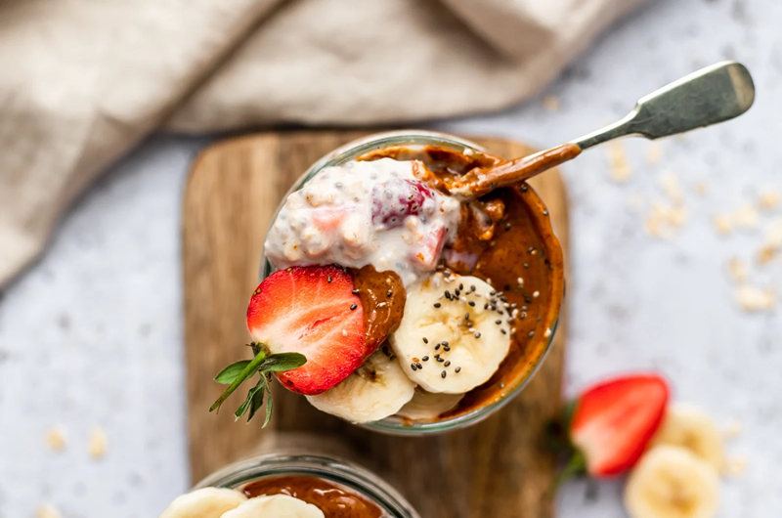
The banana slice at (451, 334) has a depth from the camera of 32 centimeters.
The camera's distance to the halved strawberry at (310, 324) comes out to 30 centimeters.
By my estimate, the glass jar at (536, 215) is 32 centimeters from the camera.
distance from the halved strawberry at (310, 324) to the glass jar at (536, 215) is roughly 7 centimeters
